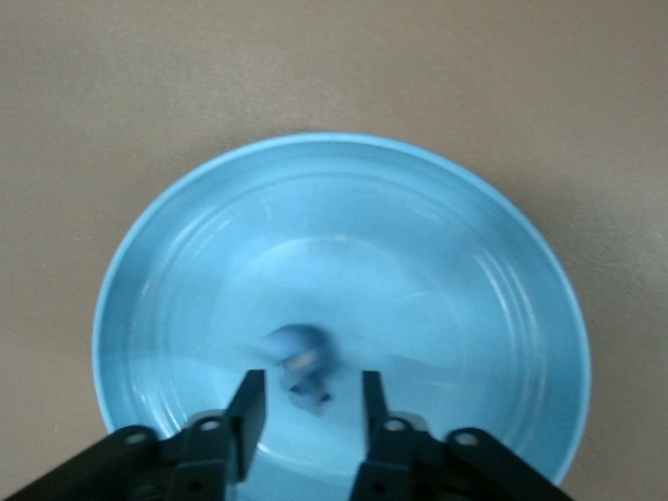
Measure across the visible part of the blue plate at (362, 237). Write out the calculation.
True size ≈ 18.7 cm
Opposite edges: (94, 336), (574, 295)
Size in pixels = √((574 − 94)² + (336 − 295)²) = 482 px
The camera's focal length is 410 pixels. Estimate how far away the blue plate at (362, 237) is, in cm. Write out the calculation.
Distance from the camera = focal length × true size ÷ size in pixels = 410 × 18.7 ÷ 482 = 15.9 cm
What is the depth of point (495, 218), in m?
0.145
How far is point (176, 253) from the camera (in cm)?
16.6
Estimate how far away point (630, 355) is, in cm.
17.2
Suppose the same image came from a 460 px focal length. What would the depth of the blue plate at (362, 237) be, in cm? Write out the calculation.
Distance from the camera = focal length × true size ÷ size in pixels = 460 × 18.7 ÷ 482 = 17.8 cm
